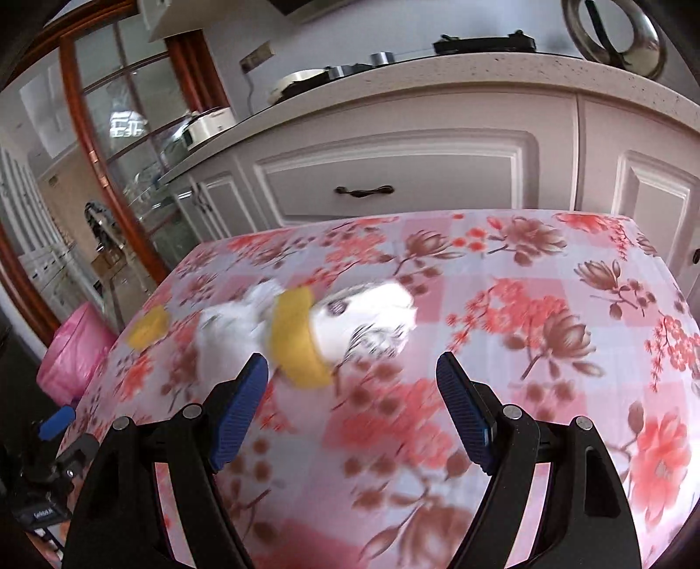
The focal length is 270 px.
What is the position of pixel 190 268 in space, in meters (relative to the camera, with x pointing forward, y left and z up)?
(0.439, 0.302, 0.038)

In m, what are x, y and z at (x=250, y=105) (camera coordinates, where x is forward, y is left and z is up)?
(1.129, 0.549, 0.985)

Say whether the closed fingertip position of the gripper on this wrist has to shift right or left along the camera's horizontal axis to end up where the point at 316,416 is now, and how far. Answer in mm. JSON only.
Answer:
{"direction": "left", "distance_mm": 26}

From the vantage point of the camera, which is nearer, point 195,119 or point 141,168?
point 195,119

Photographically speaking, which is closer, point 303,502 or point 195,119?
point 303,502

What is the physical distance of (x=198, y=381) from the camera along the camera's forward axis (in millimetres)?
221

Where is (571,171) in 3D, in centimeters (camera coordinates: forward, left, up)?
(24.2, -28.8, 15.4)

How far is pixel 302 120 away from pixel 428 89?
0.810ft

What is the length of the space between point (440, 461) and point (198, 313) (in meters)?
0.321

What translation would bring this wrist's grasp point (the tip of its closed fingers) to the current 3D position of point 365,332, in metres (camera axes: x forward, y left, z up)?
(0.032, -0.006, 0.010)

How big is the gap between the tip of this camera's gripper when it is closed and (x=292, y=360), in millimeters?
47

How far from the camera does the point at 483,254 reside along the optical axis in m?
0.242

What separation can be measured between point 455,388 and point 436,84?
13.42 inches

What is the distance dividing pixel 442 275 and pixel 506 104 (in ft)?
0.806

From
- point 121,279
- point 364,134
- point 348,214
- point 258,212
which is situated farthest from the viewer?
point 121,279

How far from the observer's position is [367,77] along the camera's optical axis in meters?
0.288

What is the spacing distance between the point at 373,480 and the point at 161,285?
20.11 inches

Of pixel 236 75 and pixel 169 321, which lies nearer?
pixel 169 321

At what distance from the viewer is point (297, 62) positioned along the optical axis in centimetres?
83.8

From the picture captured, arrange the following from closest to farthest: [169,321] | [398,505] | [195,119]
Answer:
[398,505], [169,321], [195,119]

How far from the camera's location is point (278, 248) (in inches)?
14.76

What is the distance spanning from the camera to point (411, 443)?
138 mm

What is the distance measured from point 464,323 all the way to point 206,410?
0.587ft

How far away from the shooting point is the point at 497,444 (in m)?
0.063

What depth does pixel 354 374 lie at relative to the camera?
18.8 centimetres

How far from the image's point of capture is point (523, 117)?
0.776 ft

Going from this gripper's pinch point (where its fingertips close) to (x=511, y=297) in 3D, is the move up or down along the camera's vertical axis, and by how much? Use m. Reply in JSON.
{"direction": "up", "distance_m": 0.030}
